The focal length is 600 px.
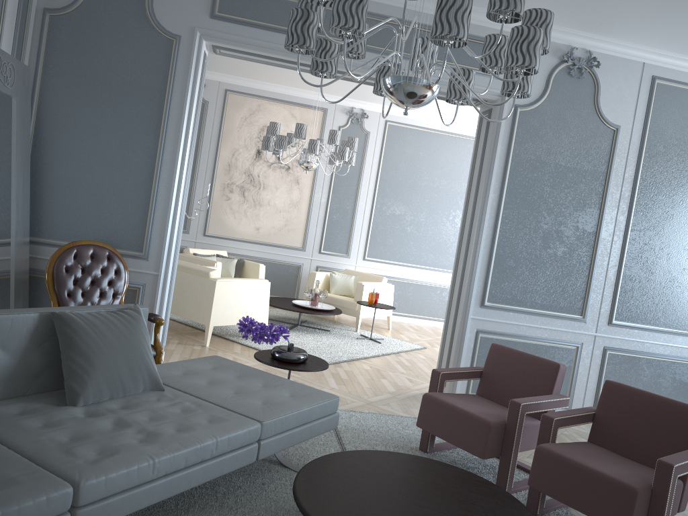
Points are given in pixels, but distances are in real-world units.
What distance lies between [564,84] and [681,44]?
0.79m

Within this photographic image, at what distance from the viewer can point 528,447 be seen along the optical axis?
9.92 ft

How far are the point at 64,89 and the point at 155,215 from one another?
944 mm

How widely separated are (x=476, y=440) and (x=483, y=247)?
167 cm

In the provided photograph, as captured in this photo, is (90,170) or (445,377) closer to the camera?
(445,377)

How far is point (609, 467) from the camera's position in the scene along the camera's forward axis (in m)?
2.43

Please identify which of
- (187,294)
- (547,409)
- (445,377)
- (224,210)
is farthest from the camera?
(224,210)

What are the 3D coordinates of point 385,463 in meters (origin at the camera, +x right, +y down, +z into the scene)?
(0.17, 0.87, 2.42)

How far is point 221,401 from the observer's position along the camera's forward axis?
8.05ft

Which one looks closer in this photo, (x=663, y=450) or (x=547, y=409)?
(x=663, y=450)

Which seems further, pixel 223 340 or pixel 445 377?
pixel 223 340

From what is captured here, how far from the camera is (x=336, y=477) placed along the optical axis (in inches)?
86.9

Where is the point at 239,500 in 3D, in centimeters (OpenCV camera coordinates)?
(-42, 101, 238)

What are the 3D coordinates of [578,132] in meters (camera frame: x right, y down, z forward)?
(1.68, -0.82, 4.25)

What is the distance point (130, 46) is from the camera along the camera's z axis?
3.73 m

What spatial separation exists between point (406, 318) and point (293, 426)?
5.54 m

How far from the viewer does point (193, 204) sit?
7395 mm

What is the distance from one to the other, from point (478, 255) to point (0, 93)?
3082 millimetres

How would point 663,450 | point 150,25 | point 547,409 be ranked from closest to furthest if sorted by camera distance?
point 663,450, point 547,409, point 150,25

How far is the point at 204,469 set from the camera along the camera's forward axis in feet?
6.66

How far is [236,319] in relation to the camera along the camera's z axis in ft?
16.8

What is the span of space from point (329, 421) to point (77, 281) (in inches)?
69.3

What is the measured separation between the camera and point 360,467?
2.33 m
